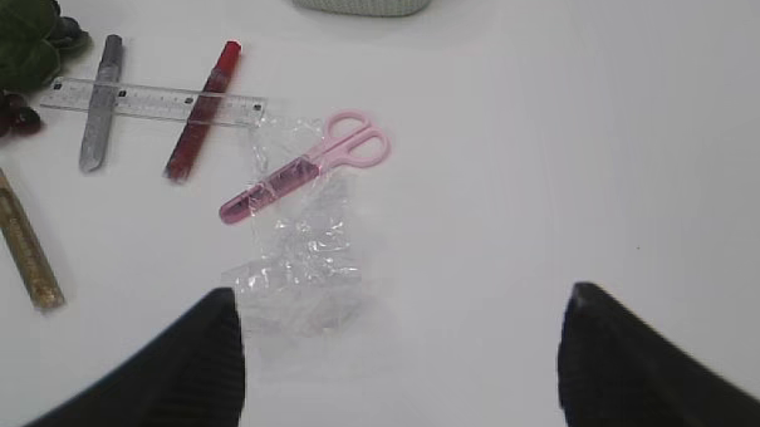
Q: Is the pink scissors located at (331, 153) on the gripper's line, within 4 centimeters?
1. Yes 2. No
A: 2. No
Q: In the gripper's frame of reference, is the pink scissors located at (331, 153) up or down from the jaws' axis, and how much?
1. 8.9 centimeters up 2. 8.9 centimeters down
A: 2. 8.9 centimeters down
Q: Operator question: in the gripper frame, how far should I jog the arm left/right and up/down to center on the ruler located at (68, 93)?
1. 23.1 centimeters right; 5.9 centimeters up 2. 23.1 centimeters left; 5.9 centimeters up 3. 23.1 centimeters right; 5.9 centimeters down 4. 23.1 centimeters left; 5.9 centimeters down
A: 4. 23.1 centimeters left; 5.9 centimeters down
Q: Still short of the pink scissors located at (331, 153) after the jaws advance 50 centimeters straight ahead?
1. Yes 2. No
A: 2. No
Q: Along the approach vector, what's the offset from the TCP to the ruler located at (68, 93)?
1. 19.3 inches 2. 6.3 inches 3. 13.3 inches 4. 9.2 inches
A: 3. 13.3 inches
